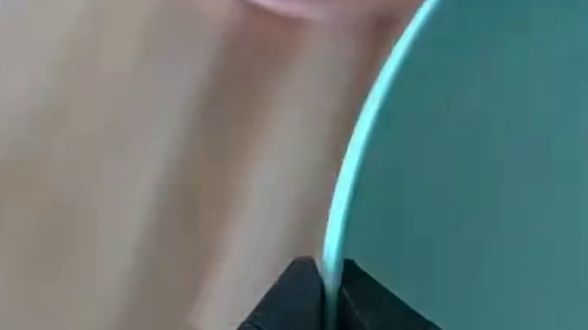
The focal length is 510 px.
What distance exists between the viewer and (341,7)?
282mm

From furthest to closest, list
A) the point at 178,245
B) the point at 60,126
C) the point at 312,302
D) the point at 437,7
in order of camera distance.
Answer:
the point at 60,126 → the point at 178,245 → the point at 437,7 → the point at 312,302

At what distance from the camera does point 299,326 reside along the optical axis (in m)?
0.07

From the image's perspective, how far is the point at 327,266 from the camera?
9.7 centimetres

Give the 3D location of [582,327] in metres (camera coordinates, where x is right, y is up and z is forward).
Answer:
(0.077, -0.043, 0.134)

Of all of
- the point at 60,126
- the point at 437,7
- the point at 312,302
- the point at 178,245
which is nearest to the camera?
the point at 312,302

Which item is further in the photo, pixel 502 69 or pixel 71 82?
pixel 71 82

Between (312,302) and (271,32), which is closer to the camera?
(312,302)

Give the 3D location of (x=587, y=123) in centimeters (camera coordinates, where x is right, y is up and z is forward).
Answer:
(7.6, 1.1, 13.4)

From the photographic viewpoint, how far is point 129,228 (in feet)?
0.79

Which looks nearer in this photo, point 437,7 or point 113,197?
point 437,7

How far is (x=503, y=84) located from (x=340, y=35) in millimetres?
166

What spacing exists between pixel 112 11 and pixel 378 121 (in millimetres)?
226

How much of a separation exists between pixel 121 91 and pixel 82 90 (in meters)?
0.02

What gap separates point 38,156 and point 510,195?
0.728ft

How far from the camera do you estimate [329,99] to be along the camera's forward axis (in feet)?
0.87

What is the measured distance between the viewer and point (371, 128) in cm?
10.5

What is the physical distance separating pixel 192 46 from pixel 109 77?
0.05 metres

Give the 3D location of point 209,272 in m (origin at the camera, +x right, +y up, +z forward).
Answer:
(-0.039, -0.050, 0.233)

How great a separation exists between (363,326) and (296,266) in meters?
0.03

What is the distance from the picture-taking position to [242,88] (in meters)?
0.27

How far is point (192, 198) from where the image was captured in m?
0.24

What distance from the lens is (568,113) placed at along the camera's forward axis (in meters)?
0.13
